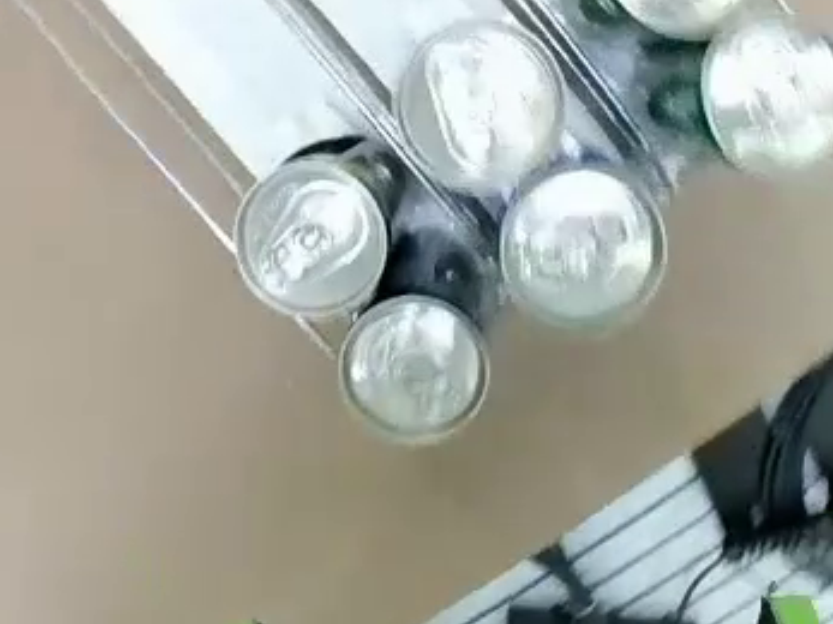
one of the near-end cans est. width: 4.8 cm
